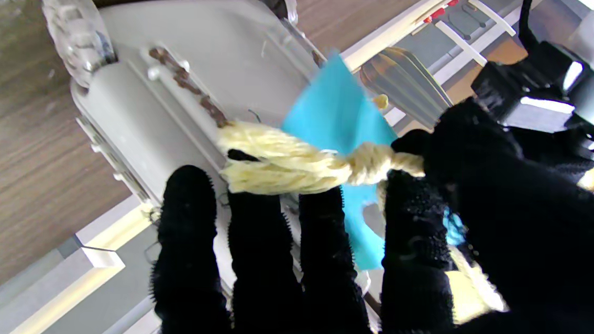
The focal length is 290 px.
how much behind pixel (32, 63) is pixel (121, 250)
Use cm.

About 23.5 centimeters

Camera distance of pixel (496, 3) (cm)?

About 60.3 centimeters

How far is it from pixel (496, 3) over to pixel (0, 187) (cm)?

About 86.7 centimeters

